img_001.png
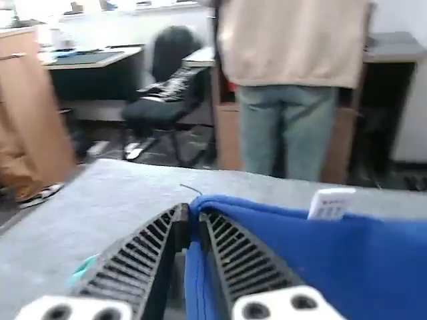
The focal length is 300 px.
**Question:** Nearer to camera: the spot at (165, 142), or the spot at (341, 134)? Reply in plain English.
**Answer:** Of the spot at (165, 142) and the spot at (341, 134), the shallower in depth is the spot at (341, 134).

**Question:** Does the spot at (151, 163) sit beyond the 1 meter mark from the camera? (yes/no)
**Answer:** Yes.

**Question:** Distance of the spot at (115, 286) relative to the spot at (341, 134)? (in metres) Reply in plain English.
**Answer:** The distance of the spot at (341, 134) from the spot at (115, 286) is about 1.24 meters.

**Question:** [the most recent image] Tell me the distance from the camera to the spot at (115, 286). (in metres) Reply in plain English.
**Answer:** The spot at (115, 286) sits 0.08 meters from the camera.

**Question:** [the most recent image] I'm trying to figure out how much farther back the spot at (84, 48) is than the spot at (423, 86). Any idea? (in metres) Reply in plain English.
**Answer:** Along the optical axis, the spot at (84, 48) lies beyond the spot at (423, 86) by 1.15 meters.

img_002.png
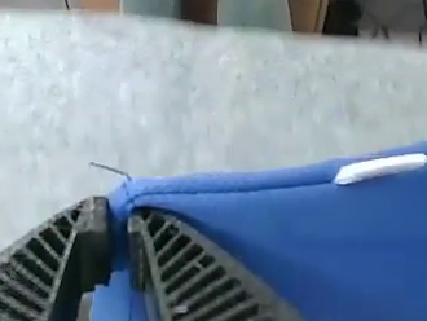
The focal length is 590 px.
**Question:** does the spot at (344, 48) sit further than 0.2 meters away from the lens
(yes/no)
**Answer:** Yes.

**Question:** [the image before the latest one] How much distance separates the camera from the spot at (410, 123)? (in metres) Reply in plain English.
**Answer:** By my estimate, the spot at (410, 123) is 1.60 meters from the camera.

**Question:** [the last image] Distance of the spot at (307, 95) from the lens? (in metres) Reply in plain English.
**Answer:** From where the picture was taken, the spot at (307, 95) is about 0.38 meters away.

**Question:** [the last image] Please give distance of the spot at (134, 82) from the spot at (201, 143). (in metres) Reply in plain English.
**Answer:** The distance from the spot at (134, 82) to the spot at (201, 143) is 0.07 meters.

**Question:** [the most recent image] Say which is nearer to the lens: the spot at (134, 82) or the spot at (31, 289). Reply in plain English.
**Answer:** Of the spot at (134, 82) and the spot at (31, 289), the camera is closer to the spot at (31, 289).

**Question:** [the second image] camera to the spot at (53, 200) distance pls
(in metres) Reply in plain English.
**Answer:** The distance from the camera to the spot at (53, 200) comes out to 0.33 meters.

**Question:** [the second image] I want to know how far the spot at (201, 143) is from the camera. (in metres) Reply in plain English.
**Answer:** Seen from the camera, the spot at (201, 143) lies at a depth of 0.36 meters.

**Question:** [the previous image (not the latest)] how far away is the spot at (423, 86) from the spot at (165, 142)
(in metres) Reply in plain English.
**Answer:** The spot at (165, 142) and the spot at (423, 86) are 1.60 meters apart.

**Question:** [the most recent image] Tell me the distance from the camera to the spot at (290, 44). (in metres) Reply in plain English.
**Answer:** The spot at (290, 44) is at a depth of 0.41 meters.

